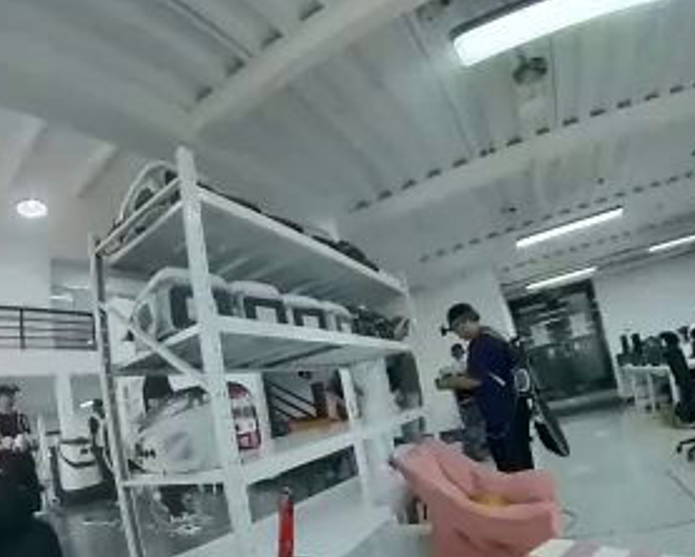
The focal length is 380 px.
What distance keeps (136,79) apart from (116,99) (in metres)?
0.20

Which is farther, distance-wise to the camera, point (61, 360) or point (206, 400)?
point (61, 360)

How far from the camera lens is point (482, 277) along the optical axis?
5.81m

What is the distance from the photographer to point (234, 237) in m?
1.46

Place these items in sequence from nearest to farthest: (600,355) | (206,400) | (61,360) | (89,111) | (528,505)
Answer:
1. (206,400)
2. (528,505)
3. (89,111)
4. (600,355)
5. (61,360)

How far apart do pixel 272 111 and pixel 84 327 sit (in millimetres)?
6532

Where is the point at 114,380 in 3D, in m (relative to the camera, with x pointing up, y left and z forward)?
(-0.348, 0.865, 1.203)

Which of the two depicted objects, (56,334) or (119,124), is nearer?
(119,124)

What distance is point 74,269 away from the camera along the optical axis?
6.52 m

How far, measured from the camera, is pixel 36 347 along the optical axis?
5518 mm

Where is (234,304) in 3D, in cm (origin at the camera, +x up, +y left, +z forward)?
(-8.9, 41.8, 137.4)

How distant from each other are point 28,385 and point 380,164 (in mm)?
6749

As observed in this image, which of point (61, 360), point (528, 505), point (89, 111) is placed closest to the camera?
point (528, 505)

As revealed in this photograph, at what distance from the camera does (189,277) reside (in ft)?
4.00

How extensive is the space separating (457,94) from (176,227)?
85.28 inches

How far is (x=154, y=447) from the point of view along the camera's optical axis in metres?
0.99

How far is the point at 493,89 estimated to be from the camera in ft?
8.46

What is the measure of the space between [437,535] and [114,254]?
183.1cm

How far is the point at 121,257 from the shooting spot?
133.3cm

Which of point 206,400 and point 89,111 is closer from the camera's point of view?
point 206,400

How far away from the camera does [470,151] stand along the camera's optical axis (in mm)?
3299

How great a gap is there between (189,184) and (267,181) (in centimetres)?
170.4

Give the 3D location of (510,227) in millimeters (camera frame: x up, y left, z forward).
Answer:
(740, -2187, 5131)
